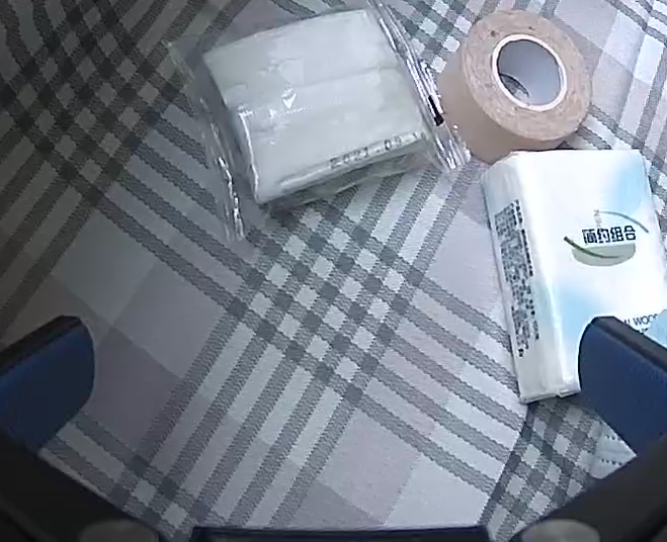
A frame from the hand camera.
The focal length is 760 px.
Q: How far would I have to move to get from the spot at <596, 243> to the spot at <255, 361> in a straight line?
[A] 41.9 cm
[B] 26.5 cm
[C] 10.6 cm
[D] 16.7 cm
A: [C]
Q: What distance is the spot at <635, 389> from the camera at?
[A] 11.6 cm
[B] 2.1 cm
[C] 3.8 cm
[D] 6.6 cm
A: [A]
Q: Work out how far the spot at <255, 361> is from the camera's viewpoint.
[A] 32.6 cm
[B] 48.7 cm
[C] 21.8 cm
[D] 72.9 cm
A: [C]
Q: If I drew a straight line from the spot at <206, 357> to the spot at <174, 71>, how long would it be?
[A] 9.1 cm
[B] 12.9 cm
[C] 18.3 cm
[D] 6.4 cm
A: [A]
Q: Checking: how far is the spot at <141, 134> from the spot at <635, 389>?
[A] 16.5 cm
[B] 51.1 cm
[C] 24.1 cm
[D] 35.1 cm
A: [A]
Q: What's the range from the camera to the spot at <141, 134>?
[A] 48.2 cm
[B] 22.5 cm
A: [B]
